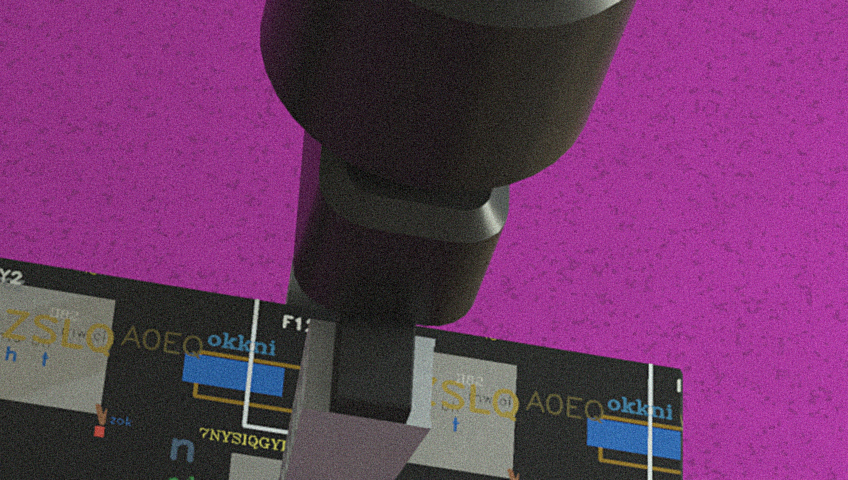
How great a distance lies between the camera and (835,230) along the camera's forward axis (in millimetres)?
1966

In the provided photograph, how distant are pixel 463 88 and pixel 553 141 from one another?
31 millimetres

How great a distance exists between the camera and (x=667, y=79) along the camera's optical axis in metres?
2.04

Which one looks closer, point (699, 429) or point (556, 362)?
point (556, 362)

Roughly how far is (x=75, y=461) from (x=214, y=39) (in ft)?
4.84

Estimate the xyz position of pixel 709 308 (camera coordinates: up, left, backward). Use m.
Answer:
(-0.047, -0.194, -1.931)

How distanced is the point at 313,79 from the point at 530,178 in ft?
4.89

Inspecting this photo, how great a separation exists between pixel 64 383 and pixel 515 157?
150 millimetres

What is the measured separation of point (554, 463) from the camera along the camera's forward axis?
63.6 centimetres

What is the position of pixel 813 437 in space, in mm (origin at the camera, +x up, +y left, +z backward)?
(-130, -257, -1871)

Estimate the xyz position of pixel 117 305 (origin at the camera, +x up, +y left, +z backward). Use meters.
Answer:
(-0.015, 0.069, -0.635)

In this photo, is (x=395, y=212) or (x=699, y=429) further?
(x=699, y=429)

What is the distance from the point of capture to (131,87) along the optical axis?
6.719 ft

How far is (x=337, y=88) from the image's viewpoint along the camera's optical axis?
0.51 m

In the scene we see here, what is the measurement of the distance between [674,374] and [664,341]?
4.147ft

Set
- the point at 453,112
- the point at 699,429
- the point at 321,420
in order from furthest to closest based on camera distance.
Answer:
the point at 699,429 → the point at 321,420 → the point at 453,112

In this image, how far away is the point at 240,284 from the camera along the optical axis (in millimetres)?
1948

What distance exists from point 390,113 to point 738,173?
1.51 meters

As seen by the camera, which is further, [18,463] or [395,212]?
[18,463]

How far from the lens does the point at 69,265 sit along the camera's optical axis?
1960mm

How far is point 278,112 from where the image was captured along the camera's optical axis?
2033 mm

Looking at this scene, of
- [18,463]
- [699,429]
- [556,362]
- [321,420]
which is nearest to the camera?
[321,420]

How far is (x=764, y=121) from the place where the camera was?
2021mm
